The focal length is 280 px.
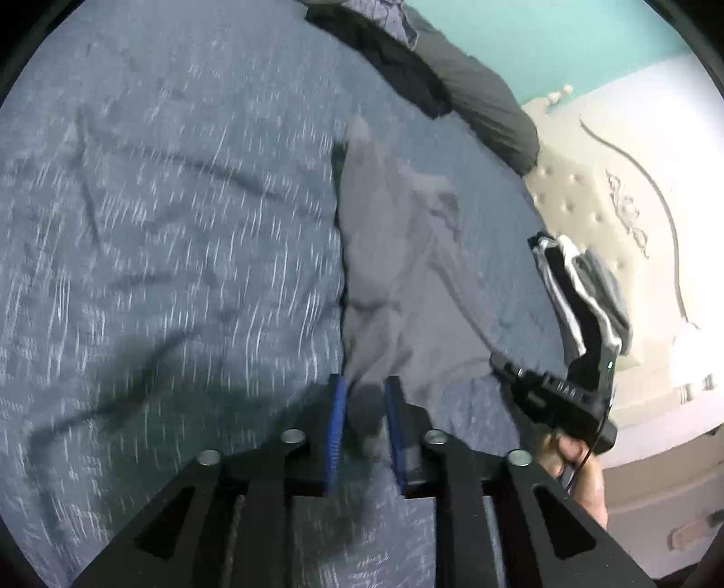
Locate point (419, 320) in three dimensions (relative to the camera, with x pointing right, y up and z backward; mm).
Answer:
(40, -7, -203)

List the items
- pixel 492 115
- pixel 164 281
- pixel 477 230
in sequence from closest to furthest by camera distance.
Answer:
pixel 164 281 < pixel 477 230 < pixel 492 115

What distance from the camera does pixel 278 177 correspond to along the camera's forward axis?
14.9 cm

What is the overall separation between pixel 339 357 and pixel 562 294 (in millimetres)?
658

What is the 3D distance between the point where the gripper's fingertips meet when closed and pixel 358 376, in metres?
0.026

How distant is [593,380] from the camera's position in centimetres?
23.4

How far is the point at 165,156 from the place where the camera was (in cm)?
10.1

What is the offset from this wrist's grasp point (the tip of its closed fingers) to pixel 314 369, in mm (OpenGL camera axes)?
(-26, 4, -12)

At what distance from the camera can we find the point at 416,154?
1.060 feet

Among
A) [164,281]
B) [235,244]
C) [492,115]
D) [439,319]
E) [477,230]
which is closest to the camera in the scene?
[164,281]

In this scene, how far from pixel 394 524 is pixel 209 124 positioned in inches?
10.23

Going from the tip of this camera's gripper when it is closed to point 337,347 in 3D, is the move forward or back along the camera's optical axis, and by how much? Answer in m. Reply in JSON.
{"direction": "forward", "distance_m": 0.028}

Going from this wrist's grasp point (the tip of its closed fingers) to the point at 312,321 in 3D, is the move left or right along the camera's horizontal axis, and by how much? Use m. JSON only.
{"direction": "left", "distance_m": 0.028}

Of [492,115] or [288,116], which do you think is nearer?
[288,116]

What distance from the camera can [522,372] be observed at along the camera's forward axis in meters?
0.260

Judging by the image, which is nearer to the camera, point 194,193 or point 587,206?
point 194,193

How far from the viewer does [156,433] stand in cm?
7.4

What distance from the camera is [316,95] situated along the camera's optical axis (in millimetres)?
214

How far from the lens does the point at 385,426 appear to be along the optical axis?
5.95 inches

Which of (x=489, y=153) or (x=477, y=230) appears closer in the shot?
(x=477, y=230)

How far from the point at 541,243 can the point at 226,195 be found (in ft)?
2.508

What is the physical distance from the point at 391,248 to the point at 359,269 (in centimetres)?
3.7

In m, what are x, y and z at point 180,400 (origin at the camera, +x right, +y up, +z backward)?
(-0.071, -0.035, -0.087)

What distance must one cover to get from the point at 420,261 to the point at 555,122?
1316mm

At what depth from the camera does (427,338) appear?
8.03 inches

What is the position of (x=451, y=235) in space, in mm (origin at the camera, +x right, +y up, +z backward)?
(92, 80, -285)
